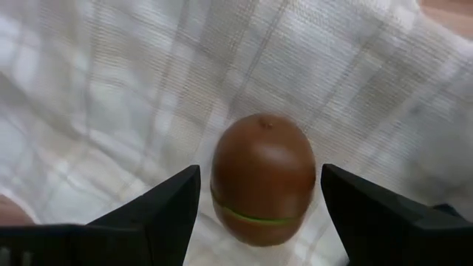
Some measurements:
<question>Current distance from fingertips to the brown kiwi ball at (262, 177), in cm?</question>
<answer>About 1.3 centimeters straight-line.</answer>
